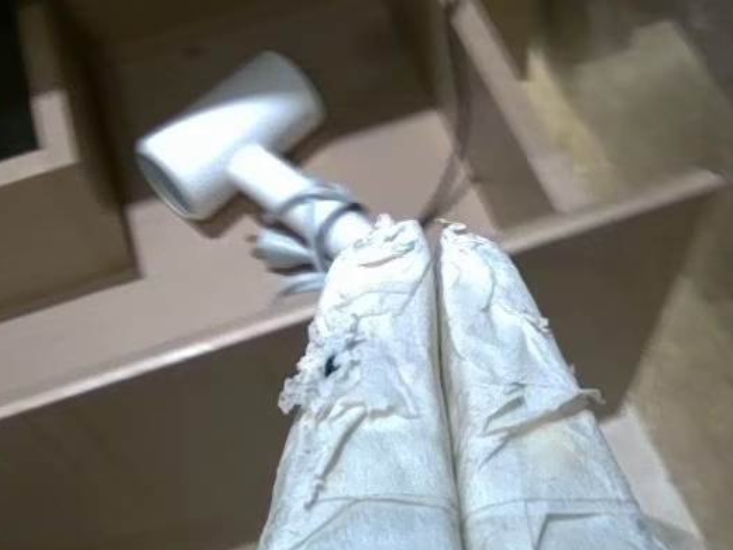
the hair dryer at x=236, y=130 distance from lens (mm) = 637
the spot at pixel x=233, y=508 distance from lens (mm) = 535
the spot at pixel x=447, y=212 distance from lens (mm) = 664
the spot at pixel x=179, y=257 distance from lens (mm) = 659
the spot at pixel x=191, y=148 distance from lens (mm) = 629
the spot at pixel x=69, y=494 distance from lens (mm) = 447
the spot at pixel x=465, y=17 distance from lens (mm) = 594
